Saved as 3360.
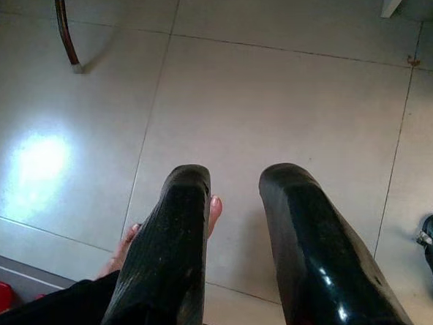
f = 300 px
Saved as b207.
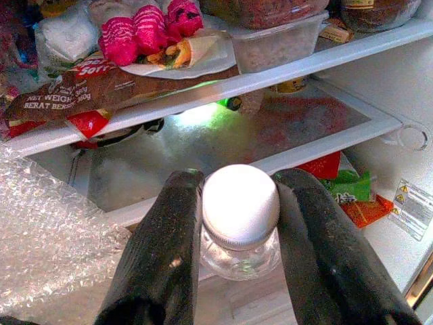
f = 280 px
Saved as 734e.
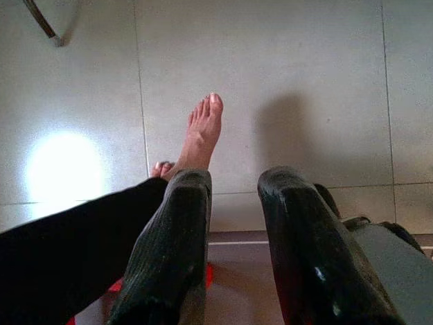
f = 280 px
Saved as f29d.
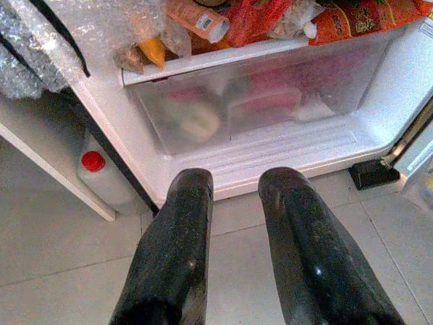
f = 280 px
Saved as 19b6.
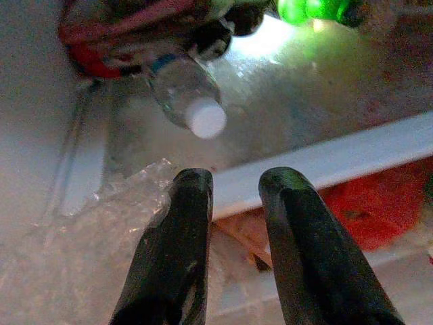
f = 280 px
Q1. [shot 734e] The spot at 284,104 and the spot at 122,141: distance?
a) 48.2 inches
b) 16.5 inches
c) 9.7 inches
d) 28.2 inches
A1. b)

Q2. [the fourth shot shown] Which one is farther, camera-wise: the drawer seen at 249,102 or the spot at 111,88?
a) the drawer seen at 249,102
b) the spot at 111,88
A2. a)

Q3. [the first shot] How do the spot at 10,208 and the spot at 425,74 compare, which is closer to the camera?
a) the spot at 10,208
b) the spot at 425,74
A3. b)

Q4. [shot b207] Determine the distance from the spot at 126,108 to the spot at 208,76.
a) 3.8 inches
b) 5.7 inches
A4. a)

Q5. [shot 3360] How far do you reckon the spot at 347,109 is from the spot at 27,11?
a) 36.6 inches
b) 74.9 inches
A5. a)

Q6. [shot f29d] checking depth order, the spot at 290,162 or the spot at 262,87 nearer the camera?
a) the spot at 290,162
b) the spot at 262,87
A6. b)

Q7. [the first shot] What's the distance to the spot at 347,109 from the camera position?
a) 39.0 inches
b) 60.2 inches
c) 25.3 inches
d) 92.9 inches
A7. c)

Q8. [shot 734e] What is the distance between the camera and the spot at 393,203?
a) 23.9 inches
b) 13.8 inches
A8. a)

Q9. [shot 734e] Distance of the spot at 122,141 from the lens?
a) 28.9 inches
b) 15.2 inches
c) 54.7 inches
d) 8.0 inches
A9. a)

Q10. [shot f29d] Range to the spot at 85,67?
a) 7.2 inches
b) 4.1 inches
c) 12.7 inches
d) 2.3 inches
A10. c)

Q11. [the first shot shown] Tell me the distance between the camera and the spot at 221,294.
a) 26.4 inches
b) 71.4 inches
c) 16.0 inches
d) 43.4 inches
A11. a)

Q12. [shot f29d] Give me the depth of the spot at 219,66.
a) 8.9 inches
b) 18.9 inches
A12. b)

